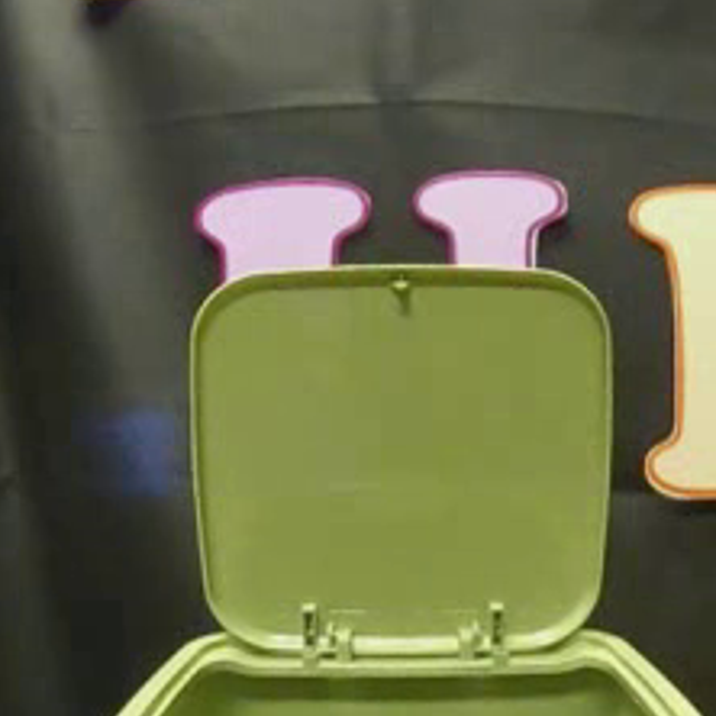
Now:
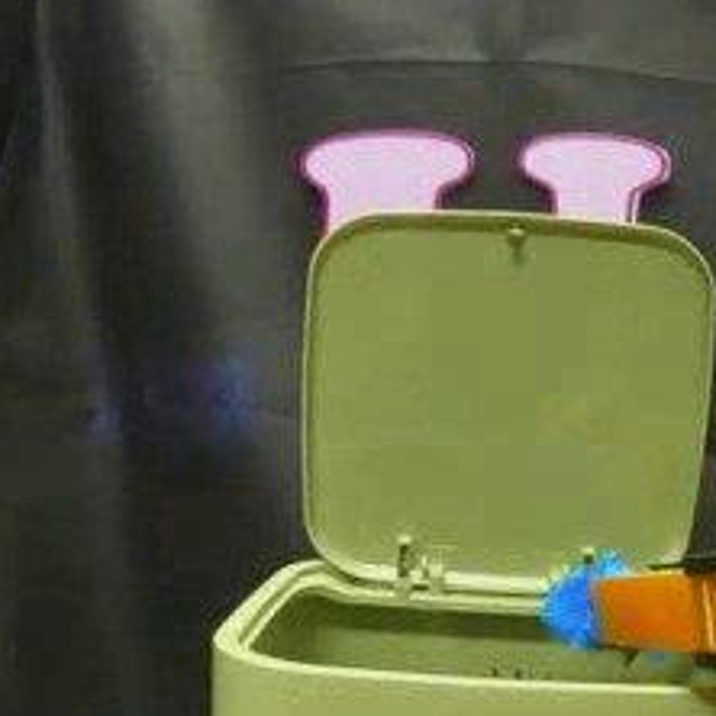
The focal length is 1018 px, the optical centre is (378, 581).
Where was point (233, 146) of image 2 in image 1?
[129, 202]
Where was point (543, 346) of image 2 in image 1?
[435, 400]
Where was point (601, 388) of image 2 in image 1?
[496, 438]
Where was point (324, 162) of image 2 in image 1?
[219, 216]
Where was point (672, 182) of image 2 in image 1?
[570, 215]
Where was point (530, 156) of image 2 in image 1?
[426, 198]
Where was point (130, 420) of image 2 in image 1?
[38, 485]
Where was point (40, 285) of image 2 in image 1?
out of view
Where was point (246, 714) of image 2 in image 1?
out of view
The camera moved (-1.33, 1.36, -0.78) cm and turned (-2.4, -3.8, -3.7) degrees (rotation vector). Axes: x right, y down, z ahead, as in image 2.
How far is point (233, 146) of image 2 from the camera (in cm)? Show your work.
Match in image 1: (129, 202)
Lens distortion: too large to triangulate
Estimated depth ~ 83.6 cm
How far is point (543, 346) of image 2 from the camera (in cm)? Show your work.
Match in image 1: (435, 400)
Lens distortion: too large to triangulate
Estimated depth ~ 43.8 cm
